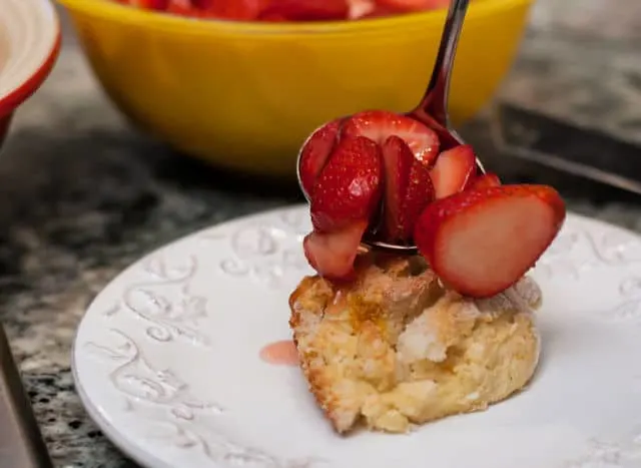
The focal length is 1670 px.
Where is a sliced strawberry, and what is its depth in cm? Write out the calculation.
Position in the image: (488, 236)
Opposite edges: (426, 258), (564, 207)
Size in pixels = sqrt((564 - 426)**2 + (258 - 207)**2) = 147 px
True size ~ 4.1 cm
Depth = focal length * true size / size in pixels = 1670 * 4.1 / 147 = 46.6 cm
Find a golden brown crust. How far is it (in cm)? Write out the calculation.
Position in the image: (408, 345)
Opposite edges: (295, 343), (538, 349)
Size in pixels = sqrt((538 - 295)**2 + (349 - 343)**2) = 243 px
True size ~ 6.9 cm
Depth = focal length * true size / size in pixels = 1670 * 6.9 / 243 = 47.4 cm
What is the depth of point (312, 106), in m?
0.590
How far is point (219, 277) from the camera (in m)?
0.539
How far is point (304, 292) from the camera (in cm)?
48.7
